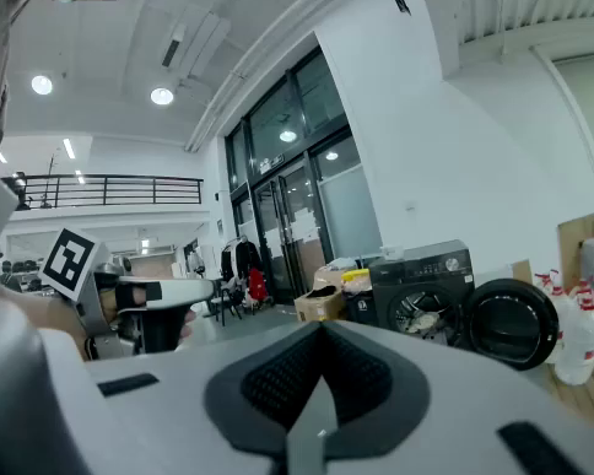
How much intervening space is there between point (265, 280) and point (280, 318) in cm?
109.0

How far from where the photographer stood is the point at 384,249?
1.106 metres

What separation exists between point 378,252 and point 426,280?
4.689 ft

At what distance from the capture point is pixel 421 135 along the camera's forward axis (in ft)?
4.632

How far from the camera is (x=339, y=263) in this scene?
7.435ft

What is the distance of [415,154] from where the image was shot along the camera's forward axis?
1.485 meters

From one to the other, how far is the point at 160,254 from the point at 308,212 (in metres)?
4.918

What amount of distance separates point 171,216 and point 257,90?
12.173 ft

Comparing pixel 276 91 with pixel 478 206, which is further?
pixel 276 91

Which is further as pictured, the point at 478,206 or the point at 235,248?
the point at 235,248

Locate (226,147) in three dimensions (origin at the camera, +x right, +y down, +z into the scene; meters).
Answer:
(-2.013, -2.463, 4.738)

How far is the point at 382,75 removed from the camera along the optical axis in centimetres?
154.4

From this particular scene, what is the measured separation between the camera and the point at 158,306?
16.2cm

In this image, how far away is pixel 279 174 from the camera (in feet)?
10.879

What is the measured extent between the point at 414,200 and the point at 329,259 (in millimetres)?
1479

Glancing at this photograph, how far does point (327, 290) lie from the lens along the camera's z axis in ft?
6.883

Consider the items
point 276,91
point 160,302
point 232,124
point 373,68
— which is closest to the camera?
point 160,302

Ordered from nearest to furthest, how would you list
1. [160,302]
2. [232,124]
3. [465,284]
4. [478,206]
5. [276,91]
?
1. [160,302]
2. [465,284]
3. [478,206]
4. [276,91]
5. [232,124]

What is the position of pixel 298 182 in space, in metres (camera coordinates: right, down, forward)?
(0.021, -0.940, 3.060)

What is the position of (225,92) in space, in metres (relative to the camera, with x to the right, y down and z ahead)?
(-1.764, -3.323, 3.527)

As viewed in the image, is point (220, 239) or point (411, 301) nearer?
point (411, 301)

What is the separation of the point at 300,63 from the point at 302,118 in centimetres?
136.9

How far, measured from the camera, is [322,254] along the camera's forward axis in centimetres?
282.2
